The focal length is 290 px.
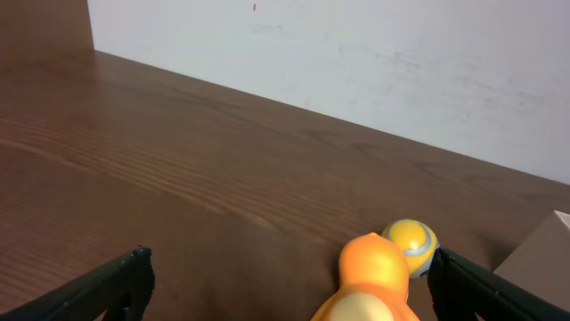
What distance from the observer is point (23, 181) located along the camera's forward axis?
0.306 meters

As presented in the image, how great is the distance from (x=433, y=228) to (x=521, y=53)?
0.352 metres

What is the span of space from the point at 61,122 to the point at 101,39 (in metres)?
0.328

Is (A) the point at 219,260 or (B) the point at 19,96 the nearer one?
(A) the point at 219,260

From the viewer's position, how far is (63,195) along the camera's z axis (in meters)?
0.301

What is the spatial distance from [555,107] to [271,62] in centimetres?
52.9

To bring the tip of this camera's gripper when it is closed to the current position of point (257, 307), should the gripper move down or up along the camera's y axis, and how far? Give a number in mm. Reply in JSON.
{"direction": "down", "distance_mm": 92}

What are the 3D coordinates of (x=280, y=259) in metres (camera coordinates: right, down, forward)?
(-0.007, 0.099, 0.294)

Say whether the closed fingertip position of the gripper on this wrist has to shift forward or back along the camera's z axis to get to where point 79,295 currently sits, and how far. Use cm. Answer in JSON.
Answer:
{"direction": "back", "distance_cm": 2.8}

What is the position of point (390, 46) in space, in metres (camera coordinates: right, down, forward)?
(0.186, -0.207, 0.519)

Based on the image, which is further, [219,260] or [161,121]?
[161,121]

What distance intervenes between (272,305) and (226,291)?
0.138 ft

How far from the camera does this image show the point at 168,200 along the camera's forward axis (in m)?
0.327

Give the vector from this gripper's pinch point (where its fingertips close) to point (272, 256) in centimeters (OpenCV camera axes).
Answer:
(-1.5, 6.3, 20.0)

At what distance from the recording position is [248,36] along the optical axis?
564 millimetres

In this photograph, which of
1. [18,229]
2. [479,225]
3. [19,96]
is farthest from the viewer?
[19,96]

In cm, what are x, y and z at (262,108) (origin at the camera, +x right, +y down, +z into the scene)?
(-5.0, -10.7, 58.3)

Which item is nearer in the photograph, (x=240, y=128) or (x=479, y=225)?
(x=479, y=225)

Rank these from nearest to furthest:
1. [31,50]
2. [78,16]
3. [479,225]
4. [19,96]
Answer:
[479,225], [19,96], [31,50], [78,16]

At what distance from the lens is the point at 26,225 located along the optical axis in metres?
0.265

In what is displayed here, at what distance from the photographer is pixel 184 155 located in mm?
401

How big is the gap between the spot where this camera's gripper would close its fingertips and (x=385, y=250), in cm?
18.5

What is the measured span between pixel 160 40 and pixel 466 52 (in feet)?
1.946

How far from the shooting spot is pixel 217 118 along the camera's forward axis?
510 millimetres

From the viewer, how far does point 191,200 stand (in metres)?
0.335

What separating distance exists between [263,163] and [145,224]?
182mm

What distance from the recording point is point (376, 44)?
0.522 metres
